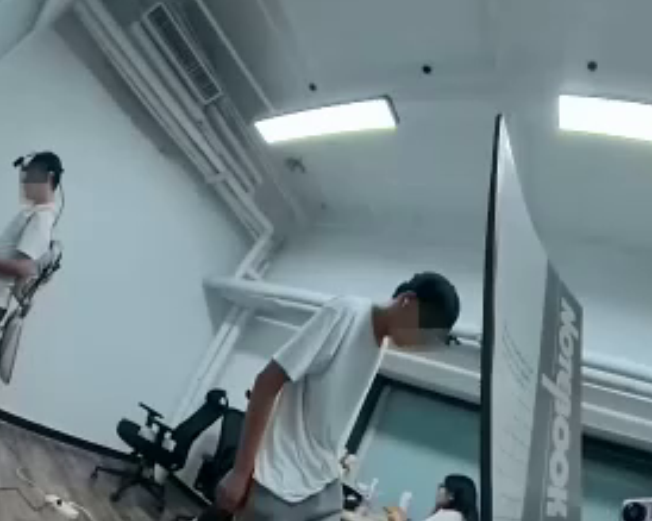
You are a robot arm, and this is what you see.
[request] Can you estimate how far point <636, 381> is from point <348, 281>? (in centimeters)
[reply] 253.8
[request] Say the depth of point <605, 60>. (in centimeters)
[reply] 160.1
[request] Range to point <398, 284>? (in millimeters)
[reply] 3112
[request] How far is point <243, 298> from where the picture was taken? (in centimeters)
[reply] 375.5
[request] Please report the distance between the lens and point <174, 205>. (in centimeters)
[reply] 376.1
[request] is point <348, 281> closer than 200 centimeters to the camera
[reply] No.
